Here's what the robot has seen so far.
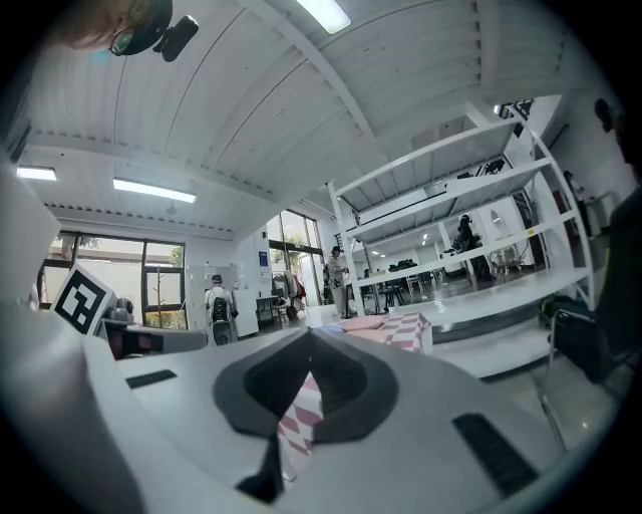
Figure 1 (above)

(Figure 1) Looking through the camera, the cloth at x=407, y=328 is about 0.6 m away.
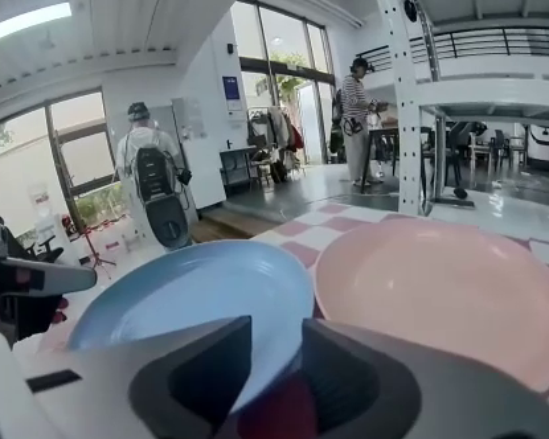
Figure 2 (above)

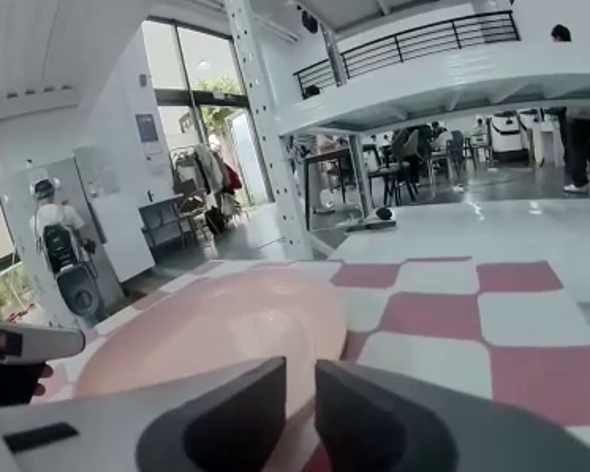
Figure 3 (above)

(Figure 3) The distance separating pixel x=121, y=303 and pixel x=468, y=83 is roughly 3.2 m.
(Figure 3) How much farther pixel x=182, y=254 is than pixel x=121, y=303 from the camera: 0.7 m.
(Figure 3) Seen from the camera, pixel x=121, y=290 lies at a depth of 2.5 m.
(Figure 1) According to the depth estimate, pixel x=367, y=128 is 1.5 m from the camera.
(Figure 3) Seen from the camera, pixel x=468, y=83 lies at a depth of 0.3 m.
